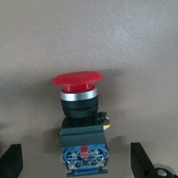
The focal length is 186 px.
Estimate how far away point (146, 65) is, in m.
0.16
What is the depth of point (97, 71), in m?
0.16
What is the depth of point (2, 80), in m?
0.16
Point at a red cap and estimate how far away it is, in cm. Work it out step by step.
Position in the image: (77, 79)
Opposite edges: (52, 83), (100, 80)
Apparent size = √((100 - 52)² + (83 - 80)²) = 48 px
Real size ≈ 3.9 cm
Depth = focal length × real size / apparent size = 186 × 3.9 / 48 = 15.1 cm
